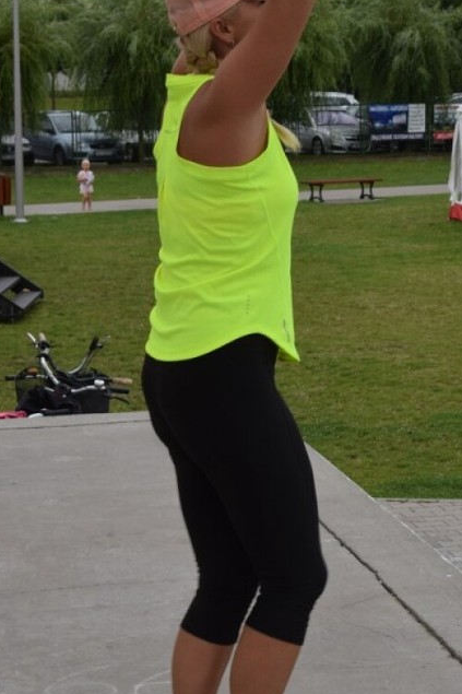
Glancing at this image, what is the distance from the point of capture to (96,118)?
134 ft

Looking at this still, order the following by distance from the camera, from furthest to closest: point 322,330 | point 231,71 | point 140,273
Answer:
point 140,273 > point 322,330 > point 231,71

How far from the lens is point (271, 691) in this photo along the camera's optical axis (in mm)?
3378

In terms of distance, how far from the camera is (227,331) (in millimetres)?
3260

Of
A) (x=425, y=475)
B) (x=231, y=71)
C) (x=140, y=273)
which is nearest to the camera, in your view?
(x=231, y=71)

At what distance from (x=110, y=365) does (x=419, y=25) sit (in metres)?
35.5

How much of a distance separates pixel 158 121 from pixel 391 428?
31.5 meters

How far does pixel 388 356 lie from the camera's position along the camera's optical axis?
45.6 feet

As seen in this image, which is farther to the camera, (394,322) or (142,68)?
(142,68)

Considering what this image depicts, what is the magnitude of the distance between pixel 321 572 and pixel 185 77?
1.07m

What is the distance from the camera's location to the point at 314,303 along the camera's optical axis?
57.8 feet

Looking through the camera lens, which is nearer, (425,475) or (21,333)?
(425,475)

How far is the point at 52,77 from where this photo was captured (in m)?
41.9

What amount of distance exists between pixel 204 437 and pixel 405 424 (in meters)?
7.62

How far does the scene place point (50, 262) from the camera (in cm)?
2189

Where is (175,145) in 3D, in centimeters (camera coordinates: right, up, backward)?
(-11, 41, -332)

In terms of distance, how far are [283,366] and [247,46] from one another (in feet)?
33.9

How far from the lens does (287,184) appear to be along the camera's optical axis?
3.30 meters

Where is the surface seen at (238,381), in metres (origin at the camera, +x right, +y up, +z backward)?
(0.02, -0.07, -3.27)

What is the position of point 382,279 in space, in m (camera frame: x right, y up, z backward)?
(1.85, 0.83, -19.72)

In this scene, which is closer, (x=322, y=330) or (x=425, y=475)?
(x=425, y=475)

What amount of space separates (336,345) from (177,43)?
36.9 ft

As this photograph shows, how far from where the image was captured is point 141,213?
29.8 m
